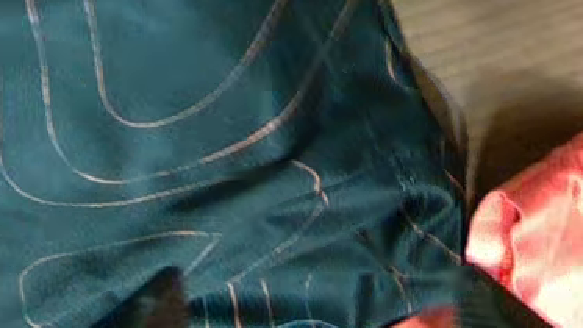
Prompt: left shift needed to align gripper with the cloth at column 122, row 108?
[A] No
[B] Yes
Response: B

Prompt: What is the depth gap between the gripper fingertips and the cloth at column 122, row 108, along the approach direction only?
[A] 14.3 centimetres
[B] 1.4 centimetres
[C] 6.6 centimetres
[D] 3.1 centimetres
Response: C

Prompt: wrist cam says up or down from the tool axis for the cloth at column 122, row 108?
[A] down
[B] up
Response: B

